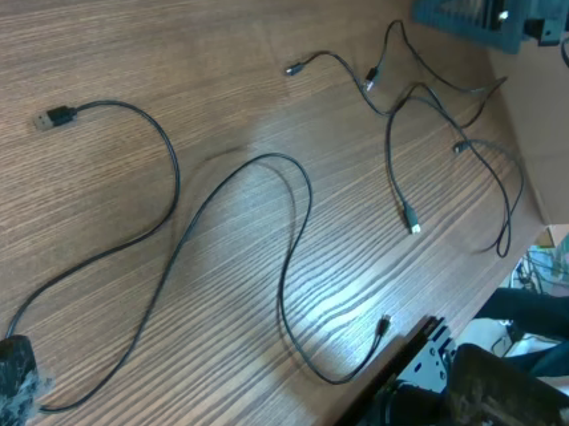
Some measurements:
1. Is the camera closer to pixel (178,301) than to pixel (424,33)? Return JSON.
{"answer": true}
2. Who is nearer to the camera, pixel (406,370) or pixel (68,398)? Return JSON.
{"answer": "pixel (68,398)"}
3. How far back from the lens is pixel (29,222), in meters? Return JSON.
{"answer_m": 0.325}
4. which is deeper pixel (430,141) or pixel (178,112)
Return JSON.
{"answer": "pixel (430,141)"}
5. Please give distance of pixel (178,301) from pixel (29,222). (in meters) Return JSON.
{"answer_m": 0.146}
